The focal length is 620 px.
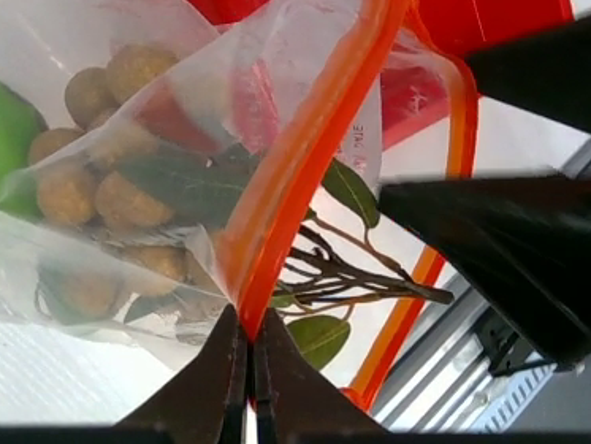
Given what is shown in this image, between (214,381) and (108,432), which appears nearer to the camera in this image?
(108,432)

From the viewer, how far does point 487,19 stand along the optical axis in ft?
1.77

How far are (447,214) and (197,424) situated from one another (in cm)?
12.7

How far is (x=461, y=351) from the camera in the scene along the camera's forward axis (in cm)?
56.9

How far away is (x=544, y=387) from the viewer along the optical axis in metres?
0.63

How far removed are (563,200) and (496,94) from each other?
0.290ft

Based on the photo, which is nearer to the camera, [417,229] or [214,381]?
[214,381]

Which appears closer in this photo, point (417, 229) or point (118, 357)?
point (417, 229)

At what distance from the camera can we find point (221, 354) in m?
0.11

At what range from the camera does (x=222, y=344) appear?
0.11 meters

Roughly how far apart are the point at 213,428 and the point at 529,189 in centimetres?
12.2

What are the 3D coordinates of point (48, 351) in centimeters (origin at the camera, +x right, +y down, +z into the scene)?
(-15.9, 8.3, 38.5)

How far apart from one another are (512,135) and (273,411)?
544 mm

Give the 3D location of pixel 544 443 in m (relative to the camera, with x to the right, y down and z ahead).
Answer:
(0.014, 0.012, 0.034)

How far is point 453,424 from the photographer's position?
57.0 centimetres

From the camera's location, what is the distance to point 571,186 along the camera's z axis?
16.0 centimetres

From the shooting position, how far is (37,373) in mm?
383

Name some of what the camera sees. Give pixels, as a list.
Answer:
- orange-red zipper strip (309, 119)
